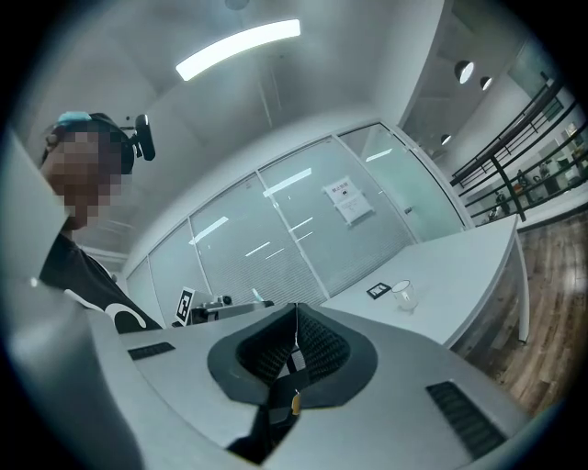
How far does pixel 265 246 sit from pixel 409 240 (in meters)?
1.487

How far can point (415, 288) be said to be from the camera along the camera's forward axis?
0.483 metres

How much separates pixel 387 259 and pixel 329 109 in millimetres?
2269

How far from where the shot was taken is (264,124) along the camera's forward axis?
1.723 metres

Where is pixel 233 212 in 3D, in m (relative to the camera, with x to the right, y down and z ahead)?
(-0.712, -0.262, 1.490)

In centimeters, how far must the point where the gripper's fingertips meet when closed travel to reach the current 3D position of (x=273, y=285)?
125.3

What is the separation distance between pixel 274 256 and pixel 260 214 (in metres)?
0.475

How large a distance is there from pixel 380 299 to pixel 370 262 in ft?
2.184

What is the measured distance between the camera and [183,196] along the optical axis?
1.637m

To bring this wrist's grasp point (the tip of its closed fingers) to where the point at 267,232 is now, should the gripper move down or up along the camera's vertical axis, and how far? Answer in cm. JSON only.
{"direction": "up", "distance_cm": 8.2}

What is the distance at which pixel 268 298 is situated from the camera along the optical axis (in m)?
1.243

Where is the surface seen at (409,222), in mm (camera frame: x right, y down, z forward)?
(1182, -136, 1223)

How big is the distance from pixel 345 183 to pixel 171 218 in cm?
235.5

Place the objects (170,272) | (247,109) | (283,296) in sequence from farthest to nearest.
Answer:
(247,109), (170,272), (283,296)

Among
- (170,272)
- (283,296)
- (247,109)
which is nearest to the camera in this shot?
(283,296)

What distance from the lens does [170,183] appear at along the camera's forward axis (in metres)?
1.718

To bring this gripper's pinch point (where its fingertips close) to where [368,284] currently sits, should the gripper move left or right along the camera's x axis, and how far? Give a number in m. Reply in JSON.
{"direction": "right", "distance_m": 0.541}

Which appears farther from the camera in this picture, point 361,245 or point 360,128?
point 360,128

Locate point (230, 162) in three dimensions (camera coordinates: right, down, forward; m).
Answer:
(-0.898, -0.985, 1.654)

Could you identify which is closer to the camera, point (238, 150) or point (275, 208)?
point (275, 208)

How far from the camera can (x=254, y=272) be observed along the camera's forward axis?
4.313ft

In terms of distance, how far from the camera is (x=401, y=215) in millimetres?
1250

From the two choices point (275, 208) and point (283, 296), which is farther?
point (275, 208)

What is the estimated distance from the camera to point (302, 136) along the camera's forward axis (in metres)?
1.620

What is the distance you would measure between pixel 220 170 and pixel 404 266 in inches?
87.77

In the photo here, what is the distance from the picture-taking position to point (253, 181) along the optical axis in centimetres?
154.7

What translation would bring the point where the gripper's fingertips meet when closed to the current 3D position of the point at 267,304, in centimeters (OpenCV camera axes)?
(-3.3, 4.3, 7.4)
